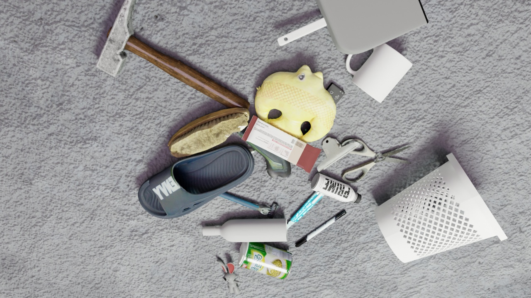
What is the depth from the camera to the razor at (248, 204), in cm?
87.7
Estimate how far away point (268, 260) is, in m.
0.879
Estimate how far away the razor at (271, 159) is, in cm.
81.0
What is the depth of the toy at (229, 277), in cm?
95.4
